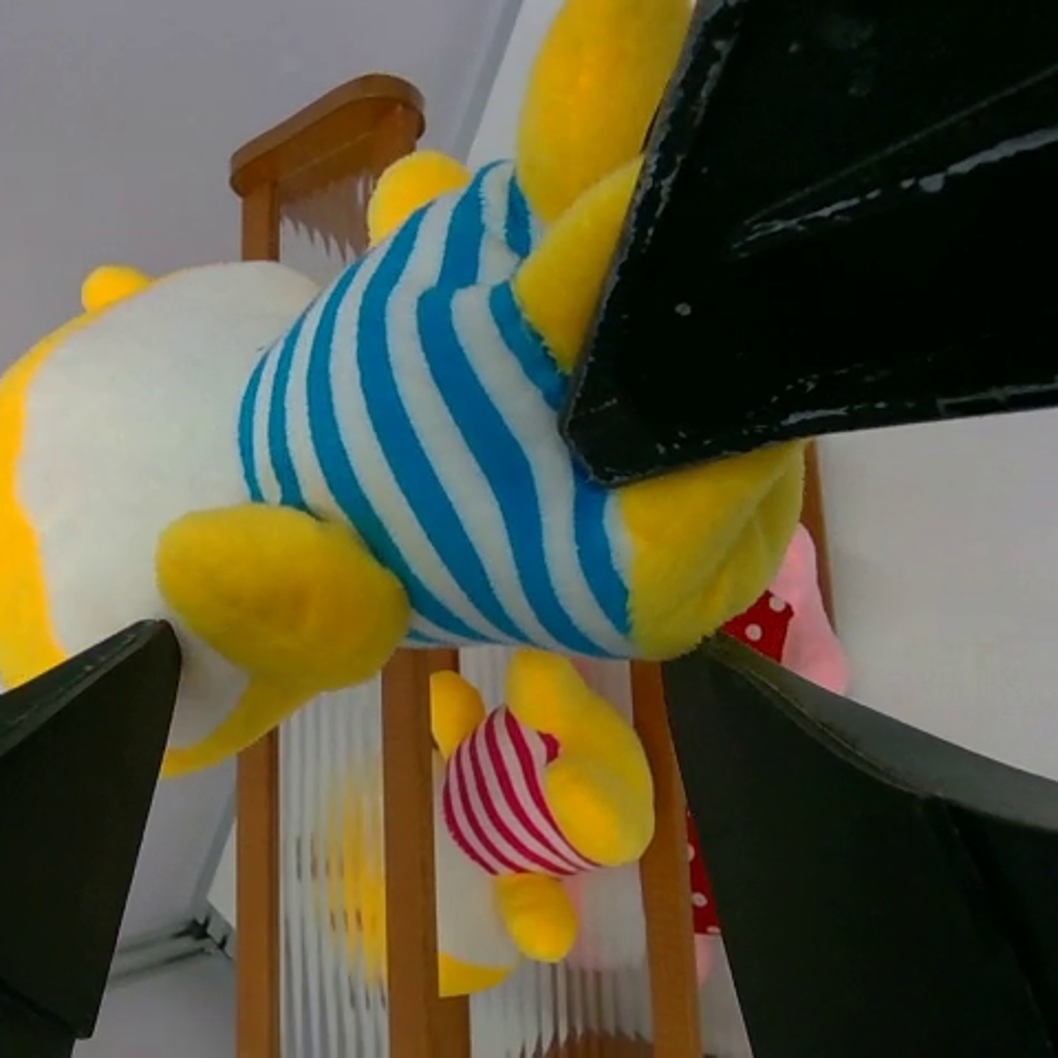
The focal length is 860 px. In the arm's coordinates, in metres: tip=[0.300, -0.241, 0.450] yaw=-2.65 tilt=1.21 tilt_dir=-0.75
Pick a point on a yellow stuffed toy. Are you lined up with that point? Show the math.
Yellow stuffed toy: pixel (322, 479)
Going straight down, the gripper lands at: (415, 641)
Error right in the image: about 0.004 m
Error up in the image: about 0.023 m
Image right, in the arm's axes = (cos(yaw), sin(yaw)) = (cos(-2.65), sin(-2.65)) = (-0.882, -0.472)
Image up, in the arm's axes = (-sin(yaw), cos(yaw)) = (0.472, -0.882)
Move = error right * image right + error up * image up = 0.004 * (-0.882, -0.472) + 0.023 * (0.472, -0.882) = (0.007, -0.022) m
New position = tip + move = (0.300, -0.241) + (0.007, -0.022) = (0.307, -0.263) m
Length of the move = sqrt(0.007^2 + (-0.022)^2) = 0.023 m
Lined up (within 0.02 m)? 0.023 >= 0.02, so no
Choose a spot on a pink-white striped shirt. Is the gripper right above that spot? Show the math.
Pink-white striped shirt: pixel (499, 816)
Going straight down, the gripper lands at: (415, 641)
Error right in the image: about -0.129 m, after correcting for the viewing angle (in raw pixels, the point is right of the landing spot)
Error up in the image: about -0.055 m
Image right, in the arm's axes = (cos(yaw), sin(yaw)) = (cos(-2.65), sin(-2.65)) = (-0.882, -0.472)
Image up, in the arm's axes = (-sin(yaw), cos(yaw)) = (0.472, -0.882)
Move = error right * image right + error up * image up = -0.129 * (-0.882, -0.472) + (-0.055) * (0.472, -0.882) = (0.088, 0.109) m
New position = tip + move = (0.300, -0.241) + (0.088, 0.109) = (0.388, -0.132) m
Length of the move = sqrt(0.088^2 + 0.109^2) = 0.140 m
Lined up (within 0.02 m)? 0.140 >= 0.02, so no
